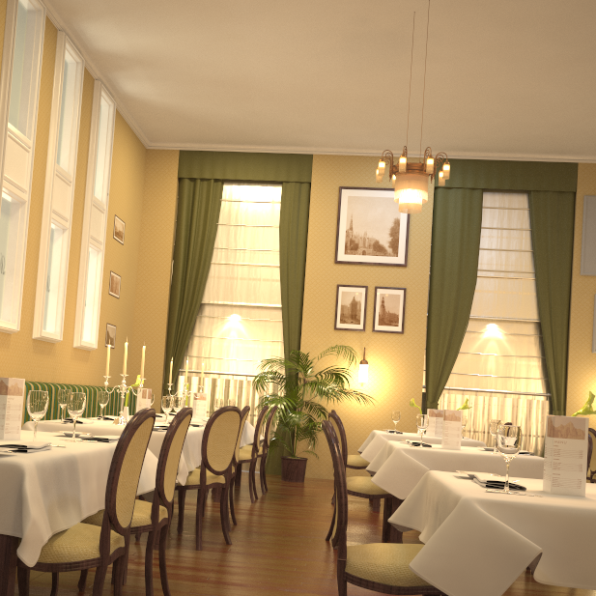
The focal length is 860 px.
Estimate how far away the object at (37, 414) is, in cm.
348.7
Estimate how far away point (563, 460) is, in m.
2.985
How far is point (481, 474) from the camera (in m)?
3.423
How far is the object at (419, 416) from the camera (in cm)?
880.7
